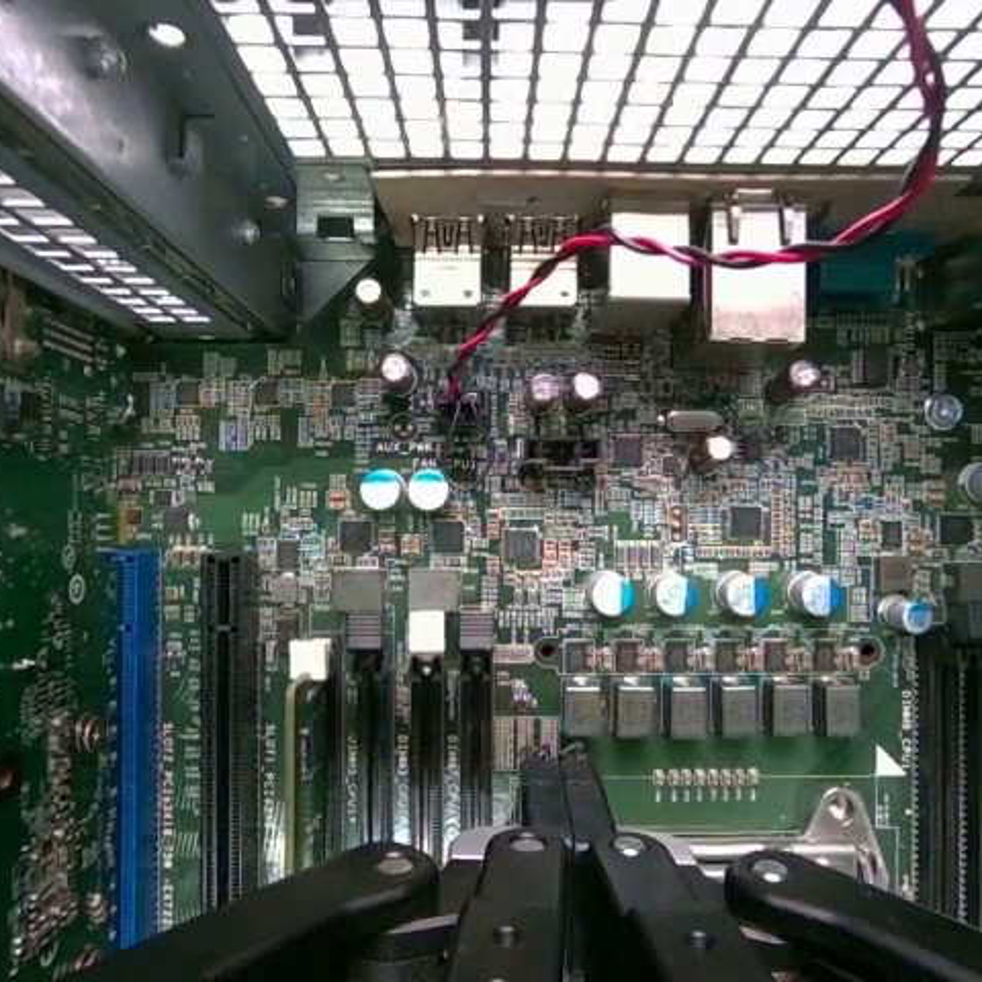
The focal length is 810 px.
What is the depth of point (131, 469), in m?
0.165
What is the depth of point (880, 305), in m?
0.166
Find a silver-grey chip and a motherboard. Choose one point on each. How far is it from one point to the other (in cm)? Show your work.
Silver-grey chip: at (739, 700), depth ≈ 15.9 cm
Motherboard: at (230, 614), depth ≈ 15.6 cm
Difference in the image plane ≈ 10.1 cm
Depth difference = 15.9 − 15.6 = 0.3 cm
Distance = √(difference in the image plane² + depth difference²) = √(10.1² + 0.3²) = 10.1 cm
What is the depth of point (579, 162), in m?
0.130
